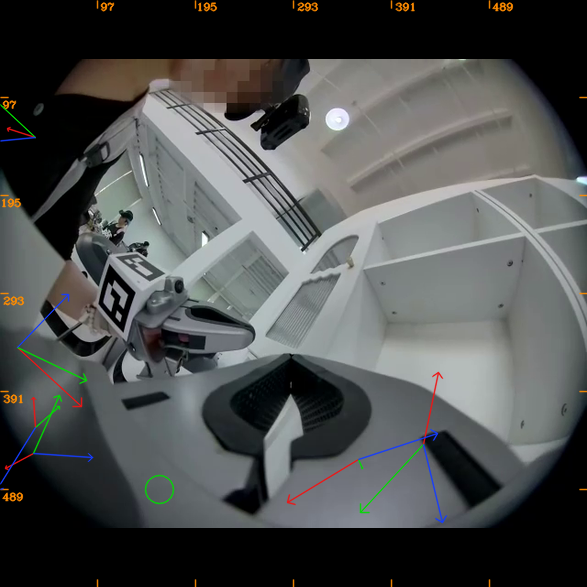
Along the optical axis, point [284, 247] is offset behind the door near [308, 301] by one hundred sixty-one centimetres.
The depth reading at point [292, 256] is two hundred seven centimetres.
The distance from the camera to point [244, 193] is one hundred sixty-eight centimetres.
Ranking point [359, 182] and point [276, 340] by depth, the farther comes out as point [359, 182].
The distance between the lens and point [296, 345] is twenty-eight centimetres.
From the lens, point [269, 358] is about ten centimetres away.
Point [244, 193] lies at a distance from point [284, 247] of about ninety-nine centimetres.
